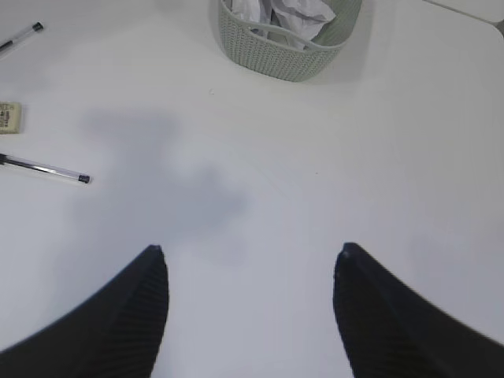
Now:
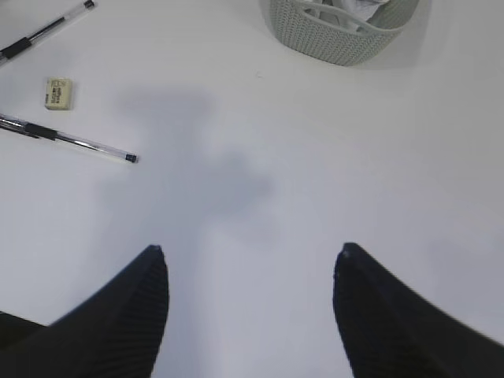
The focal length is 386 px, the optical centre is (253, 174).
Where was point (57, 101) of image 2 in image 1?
[5, 124]
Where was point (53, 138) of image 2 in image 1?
[2, 163]
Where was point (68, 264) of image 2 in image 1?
[22, 291]
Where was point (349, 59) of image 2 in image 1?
[297, 75]
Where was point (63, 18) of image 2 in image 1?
[11, 42]
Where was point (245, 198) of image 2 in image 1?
[203, 213]
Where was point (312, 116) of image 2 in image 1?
[265, 130]
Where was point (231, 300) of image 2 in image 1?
[192, 316]
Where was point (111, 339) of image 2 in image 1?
on the gripper
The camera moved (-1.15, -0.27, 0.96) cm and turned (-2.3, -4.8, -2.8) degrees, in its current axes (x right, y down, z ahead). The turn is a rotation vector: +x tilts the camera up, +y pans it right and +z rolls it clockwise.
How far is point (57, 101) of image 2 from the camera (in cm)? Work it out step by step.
In image 1: (5, 124)
Lens distortion: small
Without the rotation = (5, 124) rotated by (2.3, 4.8, 2.8) degrees = (50, 100)
Shift in x = 50 - 57 = -7 px, too small to triangulate
Depth by eye: about 40.2 cm
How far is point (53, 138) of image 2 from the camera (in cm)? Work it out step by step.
In image 1: (2, 163)
Lens distortion: small
Without the rotation = (2, 163) rotated by (2.3, 4.8, 2.8) degrees = (46, 137)
Shift in x = 46 - 53 = -7 px, too small to triangulate
Depth by eye: about 39.8 cm
